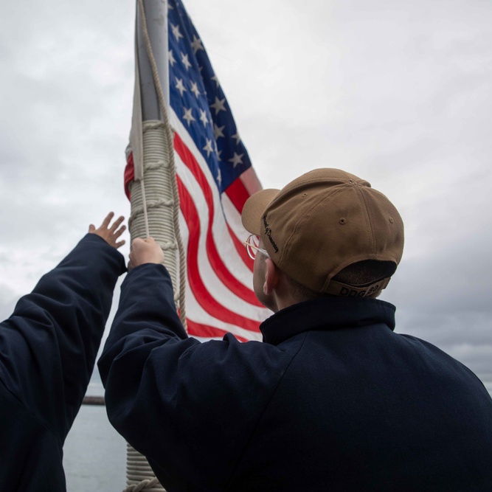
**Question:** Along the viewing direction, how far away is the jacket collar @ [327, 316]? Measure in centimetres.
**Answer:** 107.0 centimetres

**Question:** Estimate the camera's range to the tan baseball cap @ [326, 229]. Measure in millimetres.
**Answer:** 1075 millimetres

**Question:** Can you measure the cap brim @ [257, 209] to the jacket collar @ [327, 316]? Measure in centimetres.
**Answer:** 30.9 centimetres

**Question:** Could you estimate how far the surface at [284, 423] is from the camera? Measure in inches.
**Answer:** 39.0 inches

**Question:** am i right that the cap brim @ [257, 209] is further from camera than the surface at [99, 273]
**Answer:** No

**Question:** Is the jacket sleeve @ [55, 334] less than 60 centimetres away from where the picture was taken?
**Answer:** No

